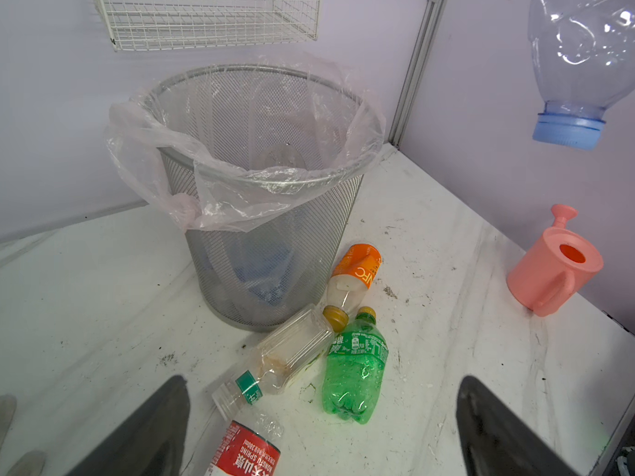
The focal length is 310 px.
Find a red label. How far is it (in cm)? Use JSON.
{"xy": [246, 457], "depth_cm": 31.0}
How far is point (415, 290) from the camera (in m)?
0.563
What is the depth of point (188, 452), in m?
0.353
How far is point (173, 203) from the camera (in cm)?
30.2
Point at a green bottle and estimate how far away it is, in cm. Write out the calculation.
Position in the image: (357, 353)
Edges: (344, 418), (367, 307)
Size in the image = sqrt((367 - 344)^2 + (418 - 307)^2) = 113 px
True size: about 14.7 cm
Distance from the camera = focal length * true size / size in the image = 310 * 14.7 / 113 = 40.3 cm
